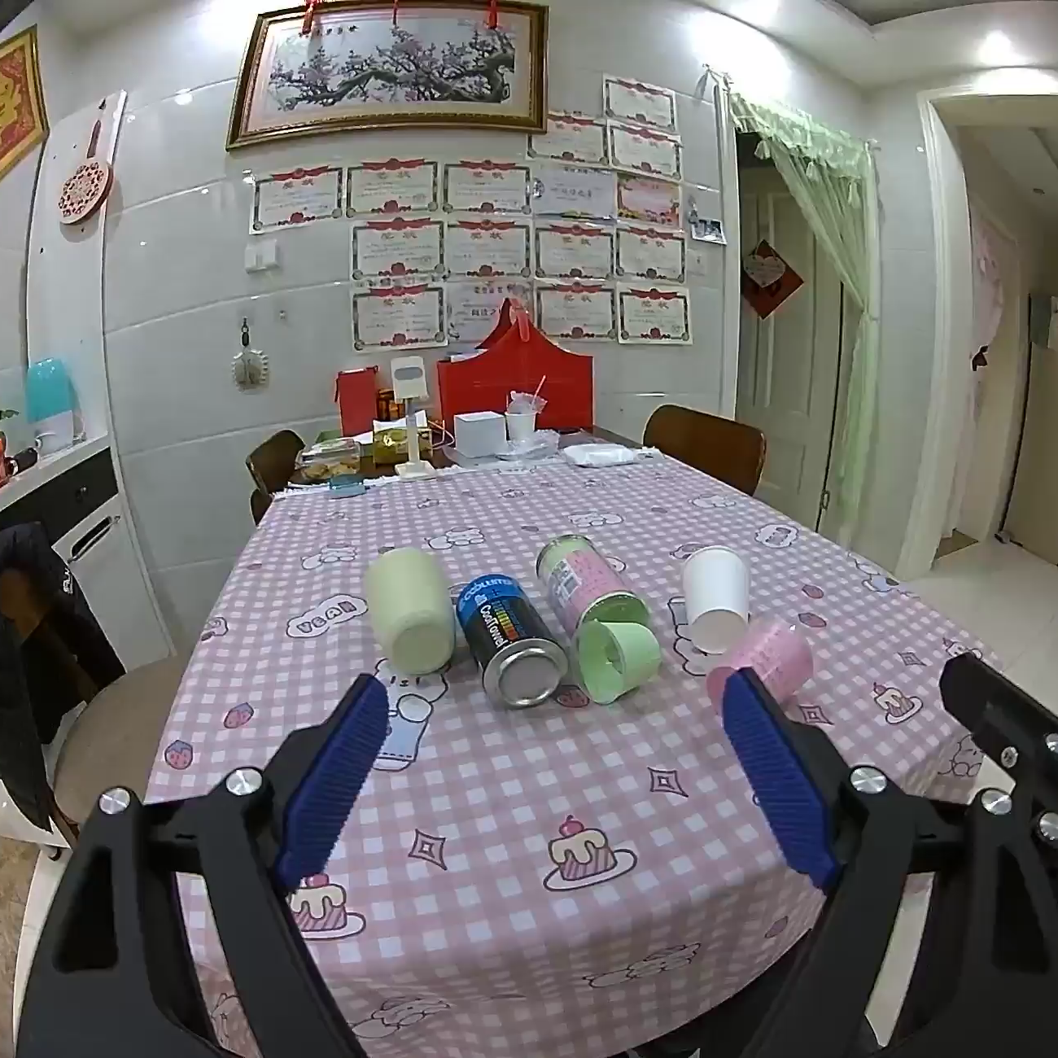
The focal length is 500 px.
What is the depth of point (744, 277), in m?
2.227
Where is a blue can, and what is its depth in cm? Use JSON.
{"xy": [510, 644], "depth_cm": 34.7}
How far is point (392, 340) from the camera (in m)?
1.300
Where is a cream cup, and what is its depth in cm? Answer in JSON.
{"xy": [408, 609], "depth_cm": 38.3}
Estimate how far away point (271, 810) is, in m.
0.067
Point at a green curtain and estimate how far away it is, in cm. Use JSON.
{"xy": [862, 360], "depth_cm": 190.4}
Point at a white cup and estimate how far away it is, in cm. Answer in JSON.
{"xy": [716, 599], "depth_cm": 41.8}
